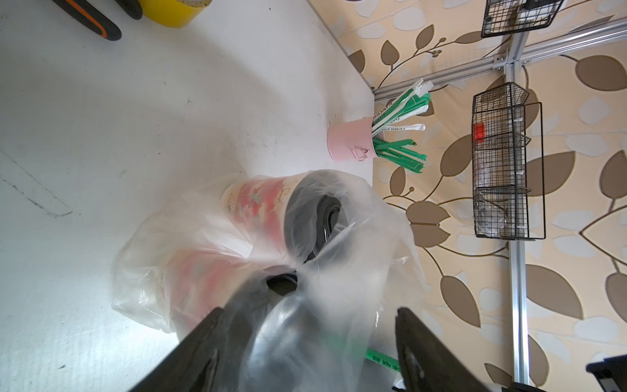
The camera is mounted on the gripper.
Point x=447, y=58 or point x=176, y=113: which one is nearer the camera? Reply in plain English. Between point x=447, y=58 and point x=176, y=113, the one closer to the camera is point x=176, y=113.
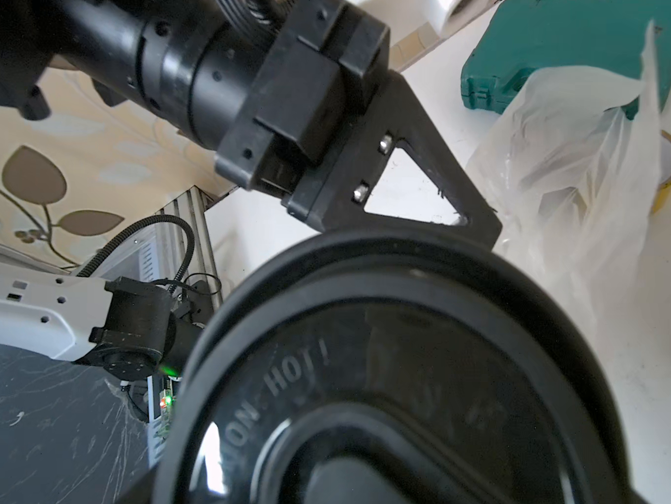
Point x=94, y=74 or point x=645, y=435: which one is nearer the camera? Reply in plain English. Between point x=94, y=74 and point x=645, y=435, the one closer to the camera is point x=94, y=74.
